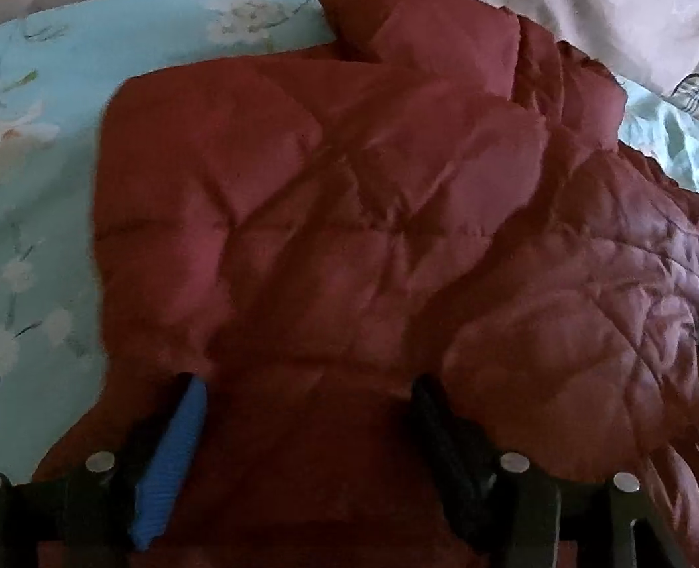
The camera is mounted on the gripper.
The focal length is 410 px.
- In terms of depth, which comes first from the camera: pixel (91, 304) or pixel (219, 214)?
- pixel (219, 214)
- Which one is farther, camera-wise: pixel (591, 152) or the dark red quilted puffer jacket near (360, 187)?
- pixel (591, 152)
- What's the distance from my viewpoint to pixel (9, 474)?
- approximately 12.0 centimetres
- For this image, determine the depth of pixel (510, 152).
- approximately 14.5 centimetres
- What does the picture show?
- A robot gripper is positioned over a dark red quilted puffer garment lying on light blue-green floral fabric.
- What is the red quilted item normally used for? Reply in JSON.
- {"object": "dark red quilted puffer jacket", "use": "worn to keep warm in cold weather"}
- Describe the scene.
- A dark red quilted puffer garment is spread out and fills most of the view, lying on light blue-green fabric with a pale floral pattern. Two black gripper fingers reach in from the bottom edge, the left one with a ribbed blue pad. Some pale fabric is visible in the top right corner.
